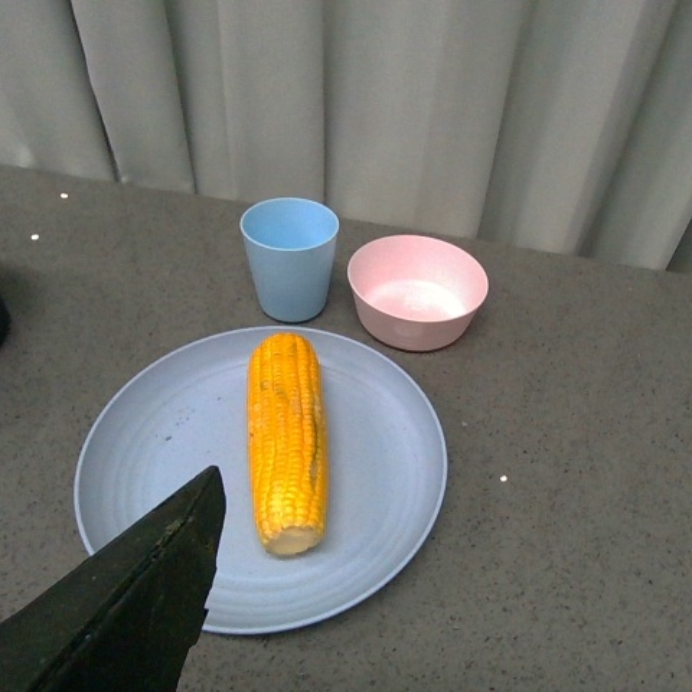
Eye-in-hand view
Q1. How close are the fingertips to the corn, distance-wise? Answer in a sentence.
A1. Distance is 260 millimeters.

